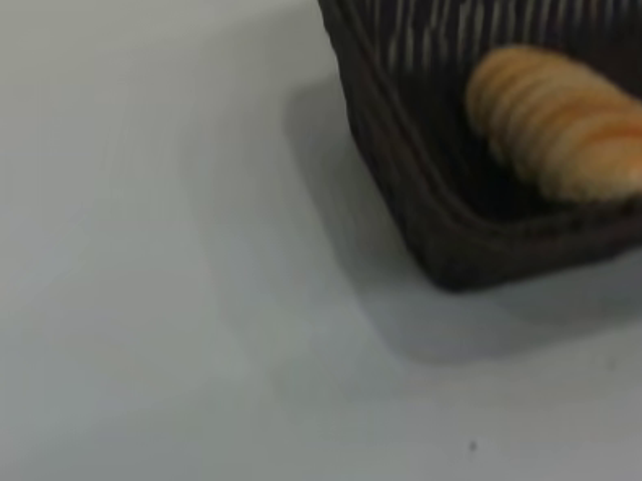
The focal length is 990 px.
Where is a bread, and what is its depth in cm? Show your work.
Pixel: (572, 125)
Edge pixels: (536, 188), (607, 79)
Apparent span = √((607 - 536)² + (188 - 79)²) = 130 px
True span ≈ 6.4 cm
Distance from the camera = focal length · true span / apparent span = 990 · 6.4 / 130 = 48.7 cm
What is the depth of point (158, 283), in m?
0.54
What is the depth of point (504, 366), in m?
0.51
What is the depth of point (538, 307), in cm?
53.0
